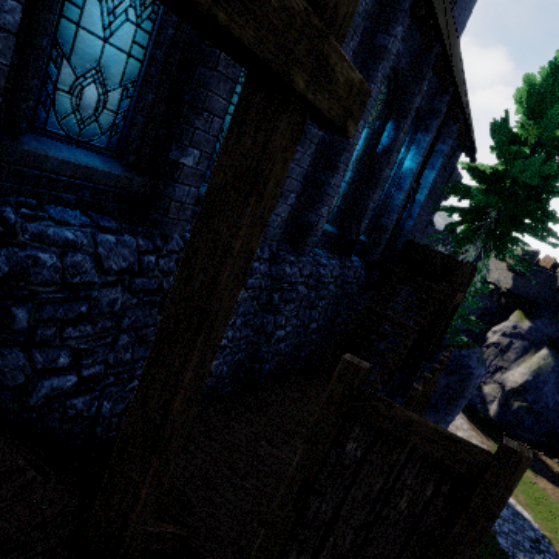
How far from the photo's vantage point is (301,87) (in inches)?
102

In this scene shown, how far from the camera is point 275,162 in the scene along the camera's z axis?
2.82 m

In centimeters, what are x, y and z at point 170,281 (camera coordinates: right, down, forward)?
(-158, 6, 720)

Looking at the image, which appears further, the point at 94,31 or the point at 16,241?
the point at 94,31

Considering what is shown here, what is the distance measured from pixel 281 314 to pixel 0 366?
6.52 metres

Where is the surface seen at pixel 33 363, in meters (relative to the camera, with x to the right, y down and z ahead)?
(-2.66, 0.92, 5.31)

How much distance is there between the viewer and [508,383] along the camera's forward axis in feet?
109

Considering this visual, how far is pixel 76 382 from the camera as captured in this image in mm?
5932

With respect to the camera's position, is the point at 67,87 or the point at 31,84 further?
the point at 67,87

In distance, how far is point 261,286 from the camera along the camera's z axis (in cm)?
974

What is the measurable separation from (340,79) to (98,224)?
13.3 feet

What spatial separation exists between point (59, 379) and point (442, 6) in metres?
14.0

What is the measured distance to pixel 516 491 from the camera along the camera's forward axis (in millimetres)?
23330

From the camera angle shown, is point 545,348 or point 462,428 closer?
point 462,428

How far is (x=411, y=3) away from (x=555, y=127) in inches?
451

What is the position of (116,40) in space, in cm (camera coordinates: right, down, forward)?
(-177, -256, 561)

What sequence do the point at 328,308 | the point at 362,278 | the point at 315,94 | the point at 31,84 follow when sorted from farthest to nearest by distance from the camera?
the point at 362,278 → the point at 328,308 → the point at 31,84 → the point at 315,94

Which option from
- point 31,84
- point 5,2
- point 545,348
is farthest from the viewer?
point 545,348

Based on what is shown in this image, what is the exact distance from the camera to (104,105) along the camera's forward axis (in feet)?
19.0

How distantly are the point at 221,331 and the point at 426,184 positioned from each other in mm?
17313

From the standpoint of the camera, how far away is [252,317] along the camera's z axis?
32.4 ft

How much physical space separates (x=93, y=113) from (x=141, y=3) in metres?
1.29

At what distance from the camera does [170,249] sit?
7.20m
